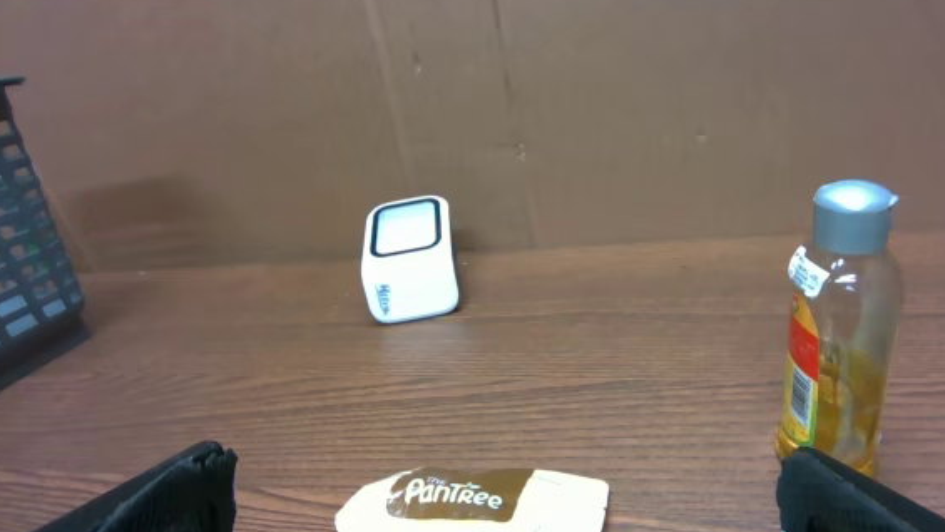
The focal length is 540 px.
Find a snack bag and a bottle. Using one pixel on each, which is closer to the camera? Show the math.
Snack bag: pixel (434, 524), depth ≈ 27.0 cm
Bottle: pixel (843, 266), depth ≈ 24.1 cm
Comparison: 24.1 < 27.0
Answer: bottle
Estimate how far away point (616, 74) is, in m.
0.549
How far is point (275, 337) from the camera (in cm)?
55.4
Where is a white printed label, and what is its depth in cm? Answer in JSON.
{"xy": [810, 276], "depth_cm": 24.9}
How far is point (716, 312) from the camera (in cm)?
46.7
